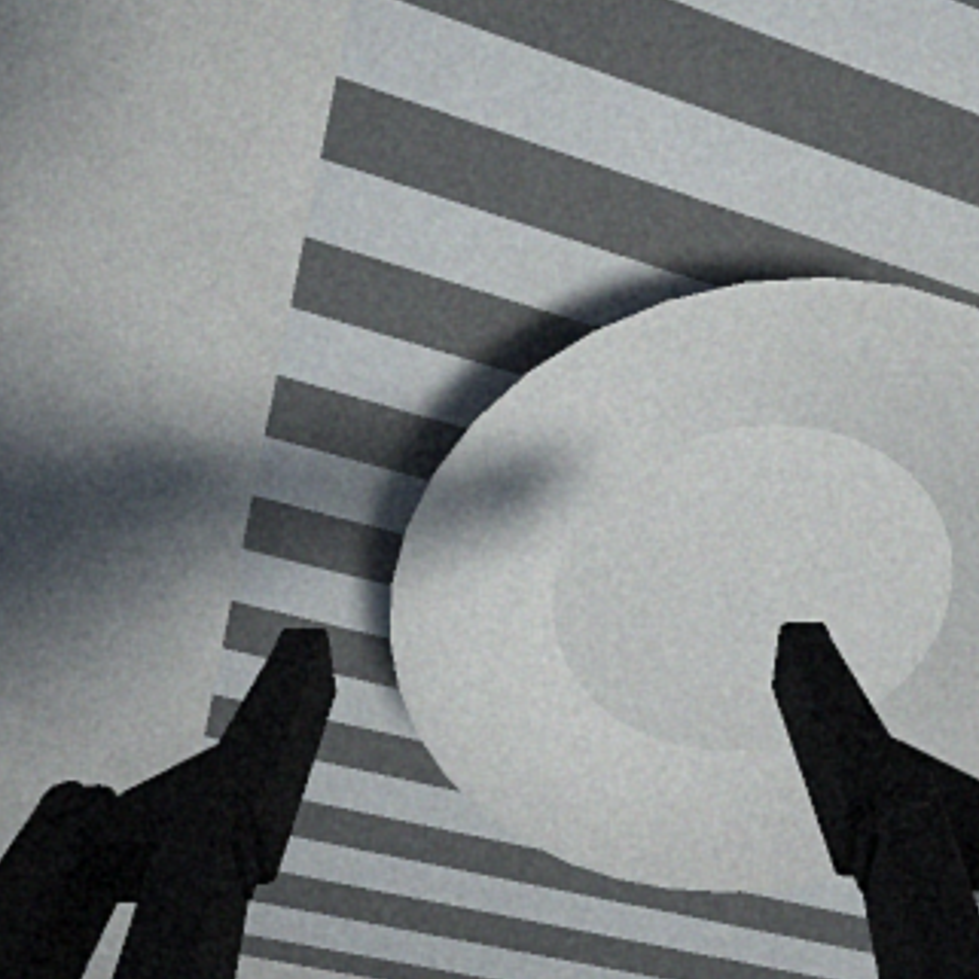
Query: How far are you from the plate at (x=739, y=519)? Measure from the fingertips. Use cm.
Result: About 9.8 cm
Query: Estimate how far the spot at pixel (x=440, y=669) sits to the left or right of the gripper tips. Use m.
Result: 0.029 m left
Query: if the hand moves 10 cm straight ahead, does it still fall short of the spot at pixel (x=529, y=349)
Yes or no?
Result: No
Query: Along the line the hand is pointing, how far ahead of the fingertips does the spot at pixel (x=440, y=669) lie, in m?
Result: About 0.068 m
